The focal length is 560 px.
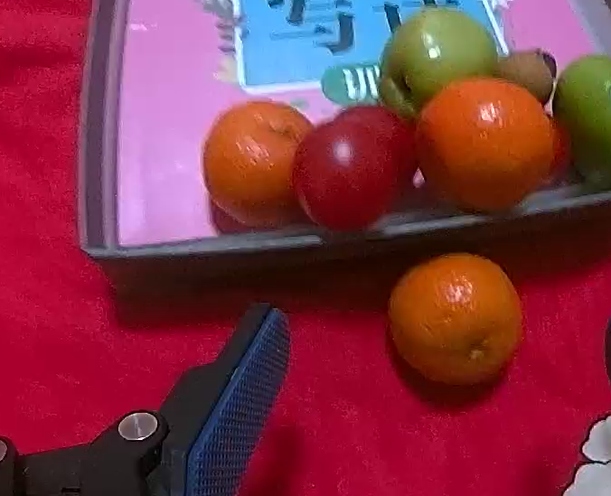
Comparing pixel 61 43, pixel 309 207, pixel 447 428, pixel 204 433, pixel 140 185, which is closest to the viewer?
pixel 204 433

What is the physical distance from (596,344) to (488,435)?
0.052 m

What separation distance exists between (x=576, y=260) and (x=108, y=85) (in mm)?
183

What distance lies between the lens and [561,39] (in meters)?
0.223

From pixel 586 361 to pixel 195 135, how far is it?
0.160 meters

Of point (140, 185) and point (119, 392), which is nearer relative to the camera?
point (119, 392)

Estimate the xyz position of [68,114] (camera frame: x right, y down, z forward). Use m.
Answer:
(-0.095, -0.047, 0.200)

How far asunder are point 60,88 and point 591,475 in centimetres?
24.2

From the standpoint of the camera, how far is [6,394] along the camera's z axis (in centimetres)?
16.1

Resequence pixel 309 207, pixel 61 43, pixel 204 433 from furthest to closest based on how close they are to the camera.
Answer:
1. pixel 61 43
2. pixel 309 207
3. pixel 204 433

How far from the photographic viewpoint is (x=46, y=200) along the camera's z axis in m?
0.188

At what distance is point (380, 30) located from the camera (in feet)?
0.709

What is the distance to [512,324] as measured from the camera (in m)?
0.156

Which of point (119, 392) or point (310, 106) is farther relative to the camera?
point (310, 106)

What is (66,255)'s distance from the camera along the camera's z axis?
0.181m

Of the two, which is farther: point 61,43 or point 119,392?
point 61,43

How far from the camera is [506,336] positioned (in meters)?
0.155

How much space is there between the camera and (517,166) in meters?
0.146

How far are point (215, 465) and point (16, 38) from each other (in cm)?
20.3

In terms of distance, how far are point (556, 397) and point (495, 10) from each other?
17.1cm

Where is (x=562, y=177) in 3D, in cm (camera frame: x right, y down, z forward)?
(9.3, -2.5, 18.6)

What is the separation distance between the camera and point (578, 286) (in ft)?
0.602

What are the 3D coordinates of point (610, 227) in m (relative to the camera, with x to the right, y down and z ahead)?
(0.116, -0.006, 0.190)
